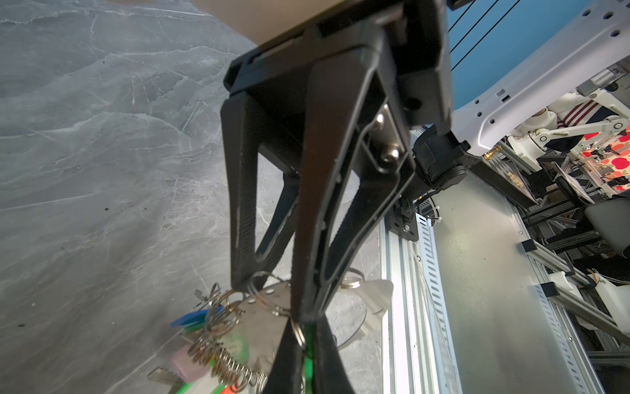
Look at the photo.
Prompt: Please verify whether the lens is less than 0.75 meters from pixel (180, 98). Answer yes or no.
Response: yes

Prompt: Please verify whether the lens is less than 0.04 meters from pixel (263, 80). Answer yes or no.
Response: no

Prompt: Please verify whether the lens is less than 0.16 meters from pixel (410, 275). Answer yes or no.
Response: no

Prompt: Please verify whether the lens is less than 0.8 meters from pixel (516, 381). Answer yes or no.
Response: yes

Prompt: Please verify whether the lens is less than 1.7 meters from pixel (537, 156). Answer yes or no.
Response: yes

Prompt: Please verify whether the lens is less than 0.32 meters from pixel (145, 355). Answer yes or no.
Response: yes

